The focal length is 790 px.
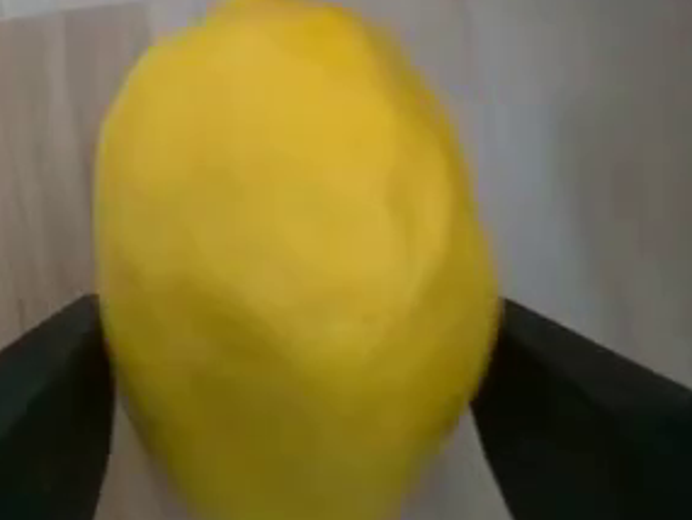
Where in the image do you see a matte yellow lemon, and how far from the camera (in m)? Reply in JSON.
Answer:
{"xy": [295, 251], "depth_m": 0.079}

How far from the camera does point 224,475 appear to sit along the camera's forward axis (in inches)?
3.48

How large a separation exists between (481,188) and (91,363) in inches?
2.72

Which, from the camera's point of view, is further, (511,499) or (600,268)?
(600,268)

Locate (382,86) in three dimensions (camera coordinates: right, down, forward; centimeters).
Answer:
(0.4, -1.9, 8.7)

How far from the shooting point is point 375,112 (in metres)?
0.084

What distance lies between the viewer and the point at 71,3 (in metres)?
0.117

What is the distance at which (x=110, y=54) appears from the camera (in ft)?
0.386

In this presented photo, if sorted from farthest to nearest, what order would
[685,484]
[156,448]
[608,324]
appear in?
[608,324] → [156,448] → [685,484]

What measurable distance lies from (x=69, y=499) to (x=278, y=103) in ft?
0.156

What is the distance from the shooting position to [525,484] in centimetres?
9.5

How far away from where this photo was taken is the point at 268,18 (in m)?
0.087

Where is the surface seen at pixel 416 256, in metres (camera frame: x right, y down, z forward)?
(0.007, 0.000, 0.083)

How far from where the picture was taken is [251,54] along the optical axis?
0.275 feet

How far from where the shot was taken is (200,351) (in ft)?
0.270

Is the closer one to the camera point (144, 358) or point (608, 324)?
point (144, 358)

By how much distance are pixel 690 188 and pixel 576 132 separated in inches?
0.81

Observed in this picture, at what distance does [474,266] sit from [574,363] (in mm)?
14
